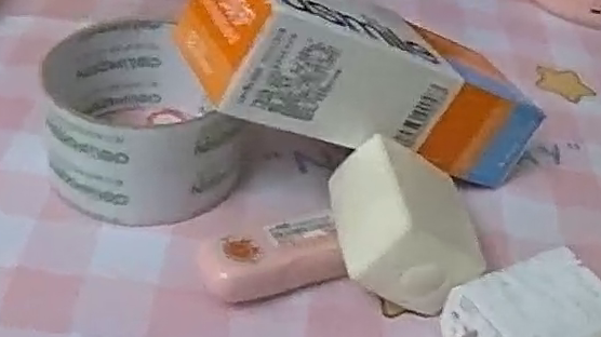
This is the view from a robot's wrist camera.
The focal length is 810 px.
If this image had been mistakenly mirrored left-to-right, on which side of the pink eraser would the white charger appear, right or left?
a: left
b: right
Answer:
a
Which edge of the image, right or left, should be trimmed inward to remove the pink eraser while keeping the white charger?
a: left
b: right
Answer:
a
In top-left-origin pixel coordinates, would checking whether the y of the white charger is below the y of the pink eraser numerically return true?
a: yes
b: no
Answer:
b
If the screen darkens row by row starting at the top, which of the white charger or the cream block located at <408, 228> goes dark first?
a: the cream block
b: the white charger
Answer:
a
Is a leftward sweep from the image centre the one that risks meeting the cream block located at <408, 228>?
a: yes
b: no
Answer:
b
